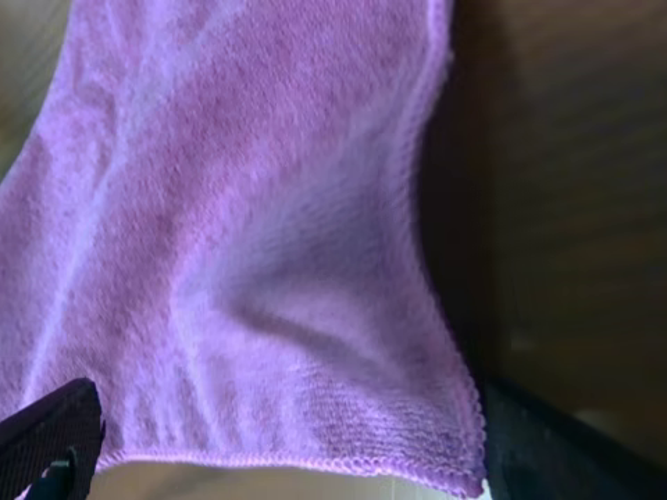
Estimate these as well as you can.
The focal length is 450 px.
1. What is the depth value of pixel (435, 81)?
roughly 99 mm
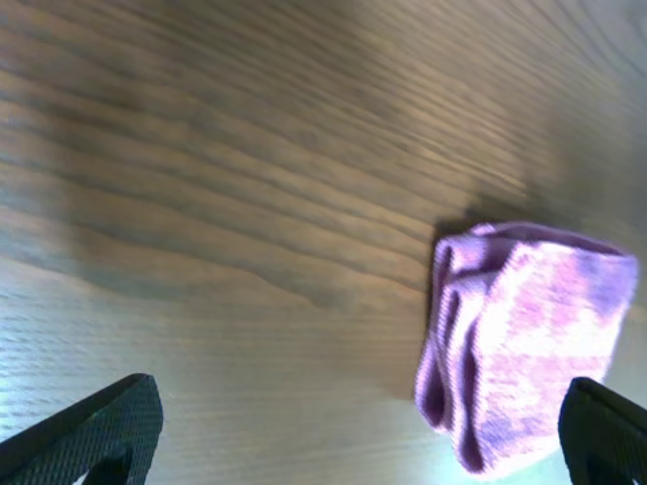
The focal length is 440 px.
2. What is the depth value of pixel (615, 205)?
roughly 340 mm
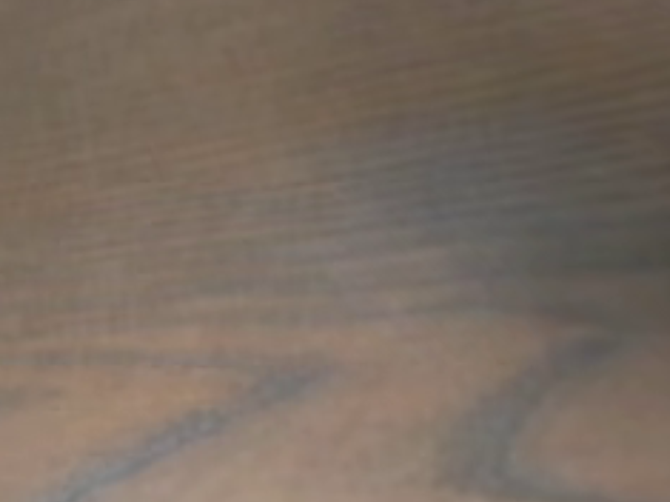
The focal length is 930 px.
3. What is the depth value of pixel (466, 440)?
roughly 272 mm
